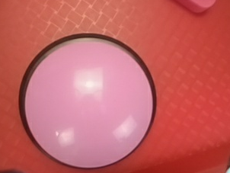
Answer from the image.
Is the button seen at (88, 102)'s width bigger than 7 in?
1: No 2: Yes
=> 1
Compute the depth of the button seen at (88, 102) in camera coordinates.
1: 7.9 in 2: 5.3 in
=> 2
